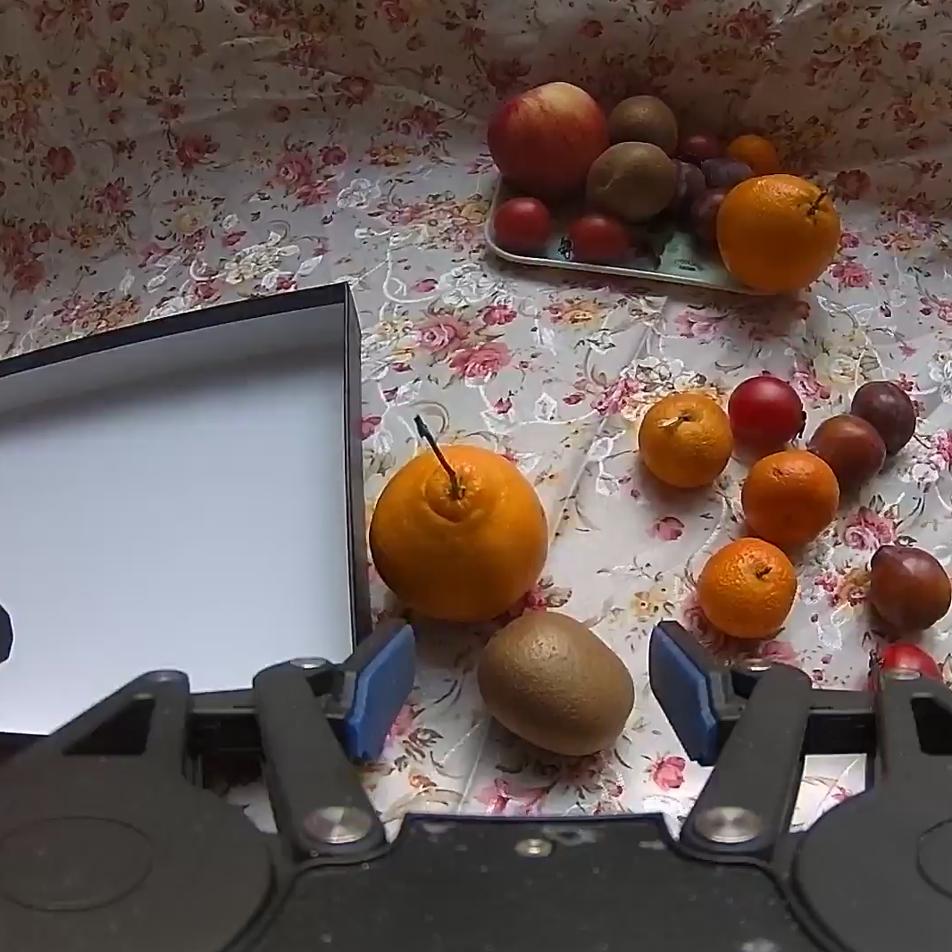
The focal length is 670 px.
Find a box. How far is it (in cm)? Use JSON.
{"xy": [154, 491], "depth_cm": 29.1}
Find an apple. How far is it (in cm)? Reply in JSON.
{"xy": [551, 132], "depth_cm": 34.4}
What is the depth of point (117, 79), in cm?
33.8
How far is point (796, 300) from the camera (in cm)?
35.6
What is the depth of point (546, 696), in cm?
20.9
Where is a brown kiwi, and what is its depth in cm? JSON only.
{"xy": [551, 680], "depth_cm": 21.0}
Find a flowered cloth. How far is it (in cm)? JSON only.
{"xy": [79, 112], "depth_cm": 33.8}
